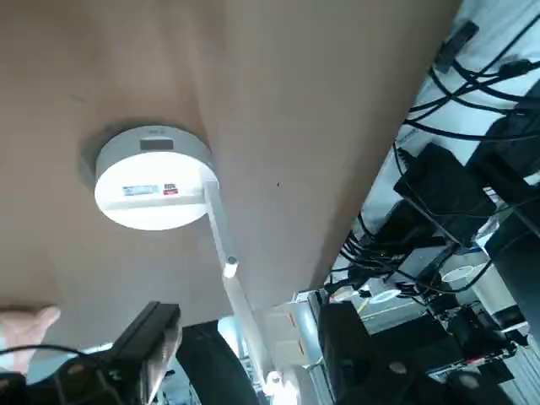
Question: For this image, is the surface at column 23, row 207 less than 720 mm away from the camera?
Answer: Yep

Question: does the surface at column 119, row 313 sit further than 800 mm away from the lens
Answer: Nope

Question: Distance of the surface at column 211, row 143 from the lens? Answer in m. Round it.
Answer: The surface at column 211, row 143 sits about 0.33 m away.

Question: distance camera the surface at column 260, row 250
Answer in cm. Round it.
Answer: Estimated at 54 cm.

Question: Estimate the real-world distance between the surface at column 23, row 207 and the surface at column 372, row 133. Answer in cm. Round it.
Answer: They're about 39 cm apart.

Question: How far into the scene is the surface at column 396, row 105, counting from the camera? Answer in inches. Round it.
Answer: Somewhere near 14 in.

